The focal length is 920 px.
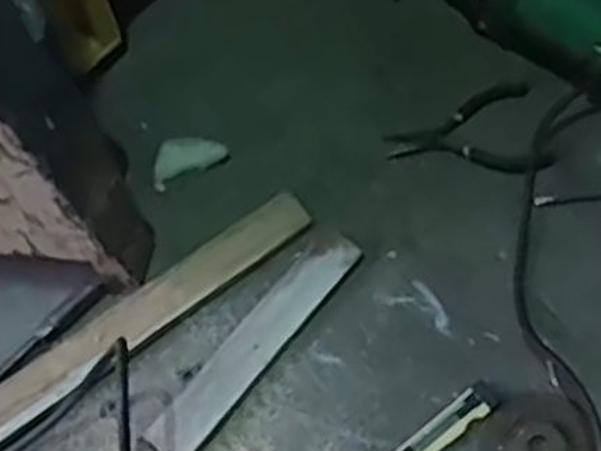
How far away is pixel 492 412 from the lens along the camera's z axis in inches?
23.14

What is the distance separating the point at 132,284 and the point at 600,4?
1.294 feet

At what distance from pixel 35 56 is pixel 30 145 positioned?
0.06 meters

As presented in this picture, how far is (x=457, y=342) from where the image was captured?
623mm

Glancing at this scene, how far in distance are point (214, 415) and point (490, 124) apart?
0.30 m

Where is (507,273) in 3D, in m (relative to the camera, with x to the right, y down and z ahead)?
(0.145, 0.033, 0.638)

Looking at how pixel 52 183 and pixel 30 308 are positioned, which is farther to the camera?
pixel 30 308

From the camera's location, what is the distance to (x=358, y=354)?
0.62 m

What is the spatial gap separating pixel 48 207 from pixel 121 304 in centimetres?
10.5

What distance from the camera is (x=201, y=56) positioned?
0.77 metres

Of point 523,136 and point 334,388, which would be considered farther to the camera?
point 523,136

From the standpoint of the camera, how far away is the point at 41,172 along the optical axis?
0.53 metres

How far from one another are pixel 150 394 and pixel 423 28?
0.35 meters

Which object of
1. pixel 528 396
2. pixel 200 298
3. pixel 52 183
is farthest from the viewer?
pixel 200 298

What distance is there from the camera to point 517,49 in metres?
0.72

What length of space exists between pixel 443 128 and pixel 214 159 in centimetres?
17.3

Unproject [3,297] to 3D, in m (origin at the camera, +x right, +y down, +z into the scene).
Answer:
(-0.203, 0.051, 0.675)

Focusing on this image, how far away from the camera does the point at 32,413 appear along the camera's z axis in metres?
0.61

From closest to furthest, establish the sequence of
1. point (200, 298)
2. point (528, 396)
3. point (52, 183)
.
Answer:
1. point (52, 183)
2. point (528, 396)
3. point (200, 298)

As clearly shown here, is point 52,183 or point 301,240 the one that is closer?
point 52,183

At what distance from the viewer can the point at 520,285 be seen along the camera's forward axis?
0.63m

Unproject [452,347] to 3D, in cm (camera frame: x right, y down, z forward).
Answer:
(10.4, 8.3, 62.1)

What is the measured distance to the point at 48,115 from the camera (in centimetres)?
52.5
